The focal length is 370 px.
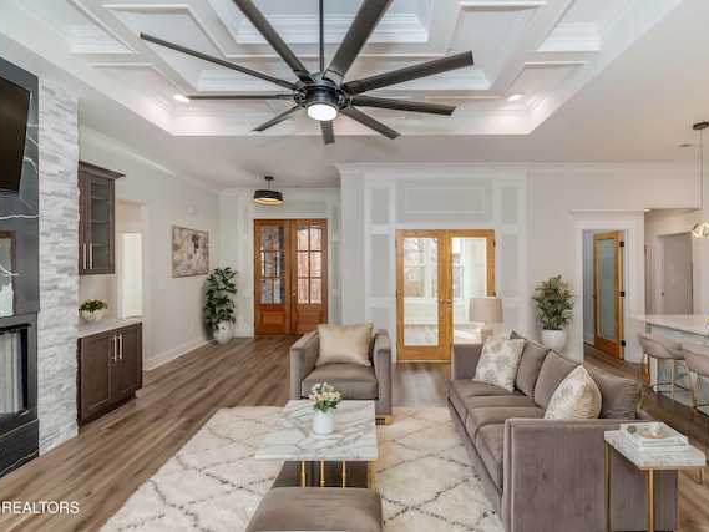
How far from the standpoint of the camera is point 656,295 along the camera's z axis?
6737 millimetres

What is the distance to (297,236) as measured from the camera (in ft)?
25.2

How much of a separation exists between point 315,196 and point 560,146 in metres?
4.55

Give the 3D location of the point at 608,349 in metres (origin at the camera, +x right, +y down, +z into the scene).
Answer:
(4.25, 1.40, 6.04)

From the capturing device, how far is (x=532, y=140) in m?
4.32

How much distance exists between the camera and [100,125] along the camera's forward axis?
159 inches

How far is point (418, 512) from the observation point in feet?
7.14

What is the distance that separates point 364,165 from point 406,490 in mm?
4270

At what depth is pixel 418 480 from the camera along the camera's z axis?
8.16 ft

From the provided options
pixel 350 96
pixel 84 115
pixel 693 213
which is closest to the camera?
pixel 350 96

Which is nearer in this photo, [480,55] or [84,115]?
[480,55]

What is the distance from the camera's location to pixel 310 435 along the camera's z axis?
2296mm

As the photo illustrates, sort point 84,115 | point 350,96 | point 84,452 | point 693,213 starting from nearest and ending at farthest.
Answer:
point 350,96, point 84,452, point 84,115, point 693,213

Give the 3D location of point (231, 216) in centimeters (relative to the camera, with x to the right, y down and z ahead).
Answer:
(-249, -101, 754)

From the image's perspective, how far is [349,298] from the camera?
5645 millimetres

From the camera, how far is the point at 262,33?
1833 millimetres

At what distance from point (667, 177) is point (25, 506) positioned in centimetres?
792

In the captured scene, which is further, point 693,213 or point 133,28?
point 693,213

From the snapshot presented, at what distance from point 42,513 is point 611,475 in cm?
324

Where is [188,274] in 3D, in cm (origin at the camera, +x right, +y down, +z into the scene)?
(-283, 15, 640)

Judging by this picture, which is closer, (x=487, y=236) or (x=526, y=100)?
(x=526, y=100)

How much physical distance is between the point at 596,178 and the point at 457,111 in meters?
2.88

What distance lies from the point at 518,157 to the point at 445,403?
11.3 ft
